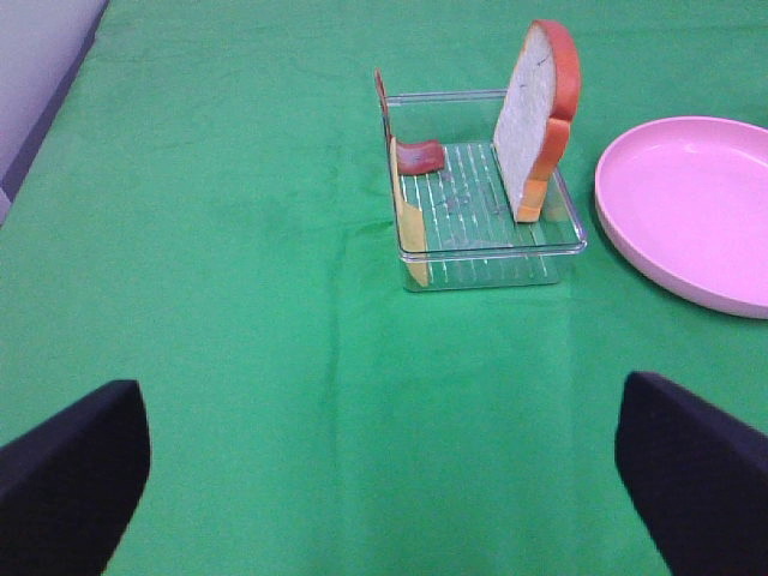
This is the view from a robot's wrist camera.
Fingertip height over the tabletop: 9.6 inches.
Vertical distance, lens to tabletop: 14.0 inches.
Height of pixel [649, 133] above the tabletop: 1.1 inches.
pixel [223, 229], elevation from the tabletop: 0.0 inches.
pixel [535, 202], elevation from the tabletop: 1.1 inches.
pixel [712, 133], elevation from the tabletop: 1.0 inches.
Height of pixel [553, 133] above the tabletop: 3.7 inches.
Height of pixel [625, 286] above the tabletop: 0.0 inches.
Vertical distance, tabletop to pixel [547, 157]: 2.9 inches.
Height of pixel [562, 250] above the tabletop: 1.7 inches.
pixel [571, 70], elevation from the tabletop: 5.2 inches.
